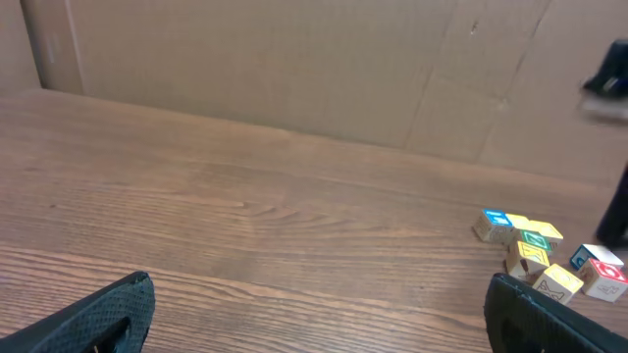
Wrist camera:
Can you tell how far the spot at (67, 267) is from the camera in mm? Tell me briefly.
Answer:
Looks like 278 mm.
From the viewpoint of this shot, is the spot at (130, 329) under 170 mm away?
Answer:
Yes.
The spot at (141, 39) is how far from the spot at (347, 99) in mm? Tell me briefly.
Answer:
Approximately 388 mm.
